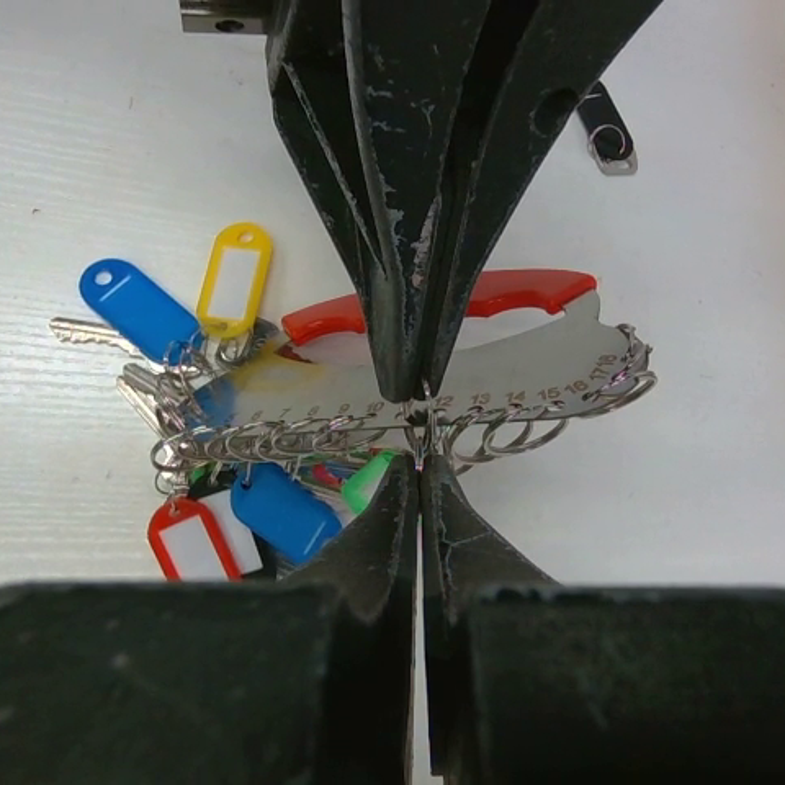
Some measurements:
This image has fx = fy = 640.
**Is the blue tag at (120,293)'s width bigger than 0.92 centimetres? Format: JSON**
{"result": true}

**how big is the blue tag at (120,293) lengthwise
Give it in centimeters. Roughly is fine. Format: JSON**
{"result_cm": 4}

